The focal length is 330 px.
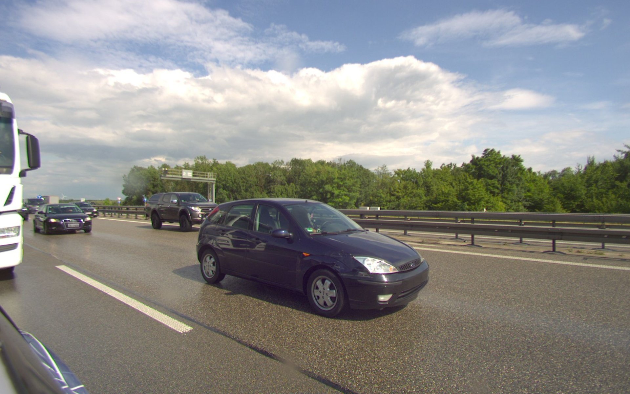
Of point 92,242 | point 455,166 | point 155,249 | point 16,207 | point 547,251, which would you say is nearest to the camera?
point 16,207

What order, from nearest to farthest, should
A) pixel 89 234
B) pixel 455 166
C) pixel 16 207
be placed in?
pixel 16 207 → pixel 89 234 → pixel 455 166

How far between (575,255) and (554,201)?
133 ft

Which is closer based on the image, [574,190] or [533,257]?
[533,257]

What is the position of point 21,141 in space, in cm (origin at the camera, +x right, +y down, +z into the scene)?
(-669, -123, 758)

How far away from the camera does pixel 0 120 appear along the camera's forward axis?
628cm

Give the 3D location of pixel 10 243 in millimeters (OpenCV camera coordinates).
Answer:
(-5650, 879, 6175)

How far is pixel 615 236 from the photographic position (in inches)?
302

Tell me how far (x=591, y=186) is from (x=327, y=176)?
3566 cm

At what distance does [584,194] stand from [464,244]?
143 ft

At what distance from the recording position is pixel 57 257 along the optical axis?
8847mm

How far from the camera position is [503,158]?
5550 cm

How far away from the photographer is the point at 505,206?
49029mm

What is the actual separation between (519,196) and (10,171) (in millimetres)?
59101

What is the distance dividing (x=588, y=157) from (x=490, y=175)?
13.2 meters

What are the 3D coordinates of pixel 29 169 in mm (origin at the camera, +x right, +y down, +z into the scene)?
(-5671, -511, 6623)

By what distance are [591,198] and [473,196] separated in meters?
13.6

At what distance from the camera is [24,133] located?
6550 mm

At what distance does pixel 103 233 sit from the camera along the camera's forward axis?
1525cm

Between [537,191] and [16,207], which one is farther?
[537,191]

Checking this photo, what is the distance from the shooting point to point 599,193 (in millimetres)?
41545

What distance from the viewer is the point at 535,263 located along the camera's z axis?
7048mm

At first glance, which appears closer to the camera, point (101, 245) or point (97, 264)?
point (97, 264)
